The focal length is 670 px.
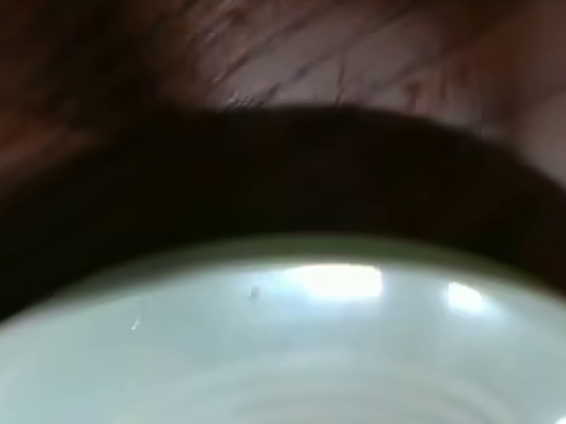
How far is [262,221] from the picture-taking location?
119 mm

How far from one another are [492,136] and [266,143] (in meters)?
0.037

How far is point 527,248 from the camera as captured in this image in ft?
0.393

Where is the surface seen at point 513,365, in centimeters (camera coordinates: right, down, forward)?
(4.7, 3.1, 12.8)

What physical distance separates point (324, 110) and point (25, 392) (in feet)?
0.260

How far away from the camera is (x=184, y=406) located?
5.45 inches

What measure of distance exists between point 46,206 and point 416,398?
0.257 feet

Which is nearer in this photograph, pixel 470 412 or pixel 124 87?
pixel 124 87

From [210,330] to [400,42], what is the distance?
6.2cm

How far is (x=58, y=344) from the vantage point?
12.9 cm

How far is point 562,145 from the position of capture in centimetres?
10.9

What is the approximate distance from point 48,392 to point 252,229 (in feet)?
0.173

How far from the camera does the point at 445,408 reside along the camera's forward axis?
0.136m

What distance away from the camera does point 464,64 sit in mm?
103

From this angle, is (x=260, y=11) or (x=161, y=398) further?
(x=161, y=398)

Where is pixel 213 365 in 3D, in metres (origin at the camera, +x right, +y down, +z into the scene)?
(-0.013, 0.030, 0.132)

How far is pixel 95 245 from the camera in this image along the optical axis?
0.407 ft

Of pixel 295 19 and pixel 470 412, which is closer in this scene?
pixel 295 19

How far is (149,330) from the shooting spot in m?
0.127

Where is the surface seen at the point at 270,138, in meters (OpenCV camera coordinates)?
(-0.001, -0.012, 0.112)

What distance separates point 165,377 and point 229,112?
5.5 centimetres
